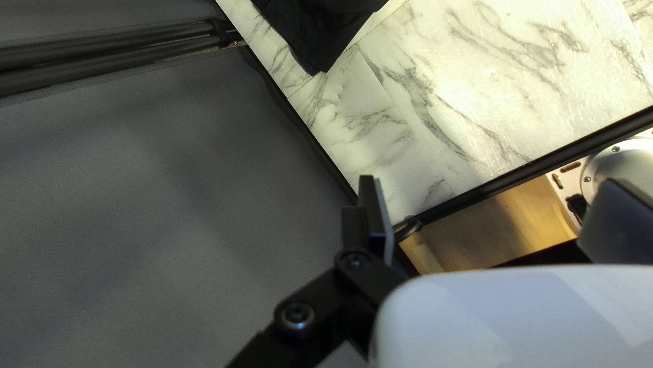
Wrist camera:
Estimate depth: point [403, 338].
Options: 7.0 centimeters | 4.0 centimeters
7.0 centimeters

What depth would a depth sensor at the camera report for point [21, 104]?
Options: 37.7 centimeters | 76.8 centimeters
37.7 centimeters

camera to point [140, 226] distance pls
Options: 25.6 centimeters | 40.0 centimeters
40.0 centimeters

Tell me which of point [224, 30] and point [68, 322] is more distant from the lens.
Options: point [224, 30] | point [68, 322]
point [224, 30]

Judge whether point [339, 269] lies more than 19 centimeters away from the camera.
Options: No | Yes
No

